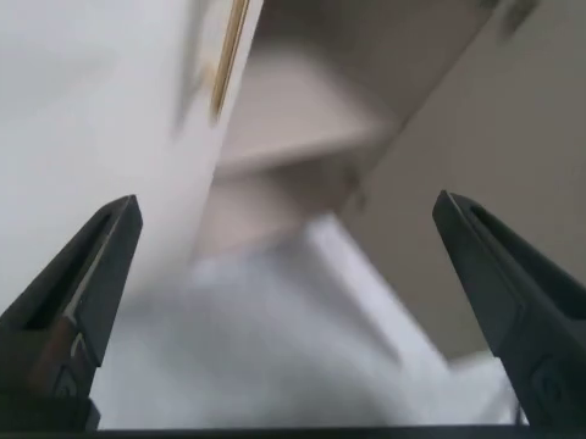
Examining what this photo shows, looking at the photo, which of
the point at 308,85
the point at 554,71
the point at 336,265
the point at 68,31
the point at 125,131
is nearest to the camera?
the point at 68,31

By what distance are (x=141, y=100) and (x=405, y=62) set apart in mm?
506

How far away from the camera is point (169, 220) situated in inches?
20.16

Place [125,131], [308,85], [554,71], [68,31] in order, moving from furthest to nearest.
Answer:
1. [308,85]
2. [554,71]
3. [125,131]
4. [68,31]

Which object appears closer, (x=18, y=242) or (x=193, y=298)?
(x=18, y=242)

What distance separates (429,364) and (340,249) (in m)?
0.342

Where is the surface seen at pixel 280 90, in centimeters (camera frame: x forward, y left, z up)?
(65.8, 2.3, 21.3)

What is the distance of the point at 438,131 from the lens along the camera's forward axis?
659 millimetres

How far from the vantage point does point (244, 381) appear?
76.6 cm

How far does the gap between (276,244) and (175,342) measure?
33.2 cm

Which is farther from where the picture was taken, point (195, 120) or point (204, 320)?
point (204, 320)

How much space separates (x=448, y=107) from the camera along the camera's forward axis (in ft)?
2.081

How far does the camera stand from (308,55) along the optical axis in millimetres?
756

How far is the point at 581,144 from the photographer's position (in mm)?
531

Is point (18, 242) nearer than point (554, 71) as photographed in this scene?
Yes

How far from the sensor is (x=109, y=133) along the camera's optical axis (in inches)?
12.62

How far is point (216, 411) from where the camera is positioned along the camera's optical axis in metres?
0.716

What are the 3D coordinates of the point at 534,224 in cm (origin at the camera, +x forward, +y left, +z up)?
(60.9, -35.3, -0.8)

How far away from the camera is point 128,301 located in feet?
2.438

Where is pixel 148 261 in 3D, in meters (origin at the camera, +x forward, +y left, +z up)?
(0.589, 0.223, -0.065)

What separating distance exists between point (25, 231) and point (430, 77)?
60.3 centimetres

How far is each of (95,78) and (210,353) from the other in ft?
2.015

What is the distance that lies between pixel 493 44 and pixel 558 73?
0.090 m
